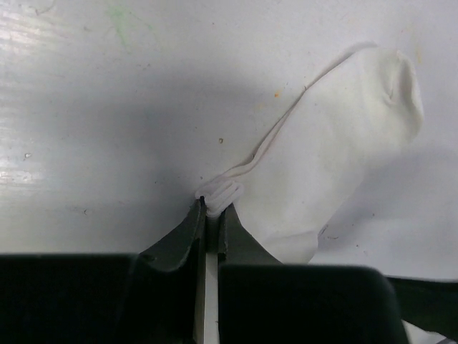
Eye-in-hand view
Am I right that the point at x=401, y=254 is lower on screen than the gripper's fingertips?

Yes.

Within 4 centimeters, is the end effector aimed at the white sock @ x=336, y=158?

no

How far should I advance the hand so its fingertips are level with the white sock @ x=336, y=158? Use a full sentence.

The remaining forward travel before the fingers are even with the white sock @ x=336, y=158 is 2.2 inches.

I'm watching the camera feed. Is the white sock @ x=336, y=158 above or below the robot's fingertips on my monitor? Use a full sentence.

In the frame, the white sock @ x=336, y=158 is above the robot's fingertips.

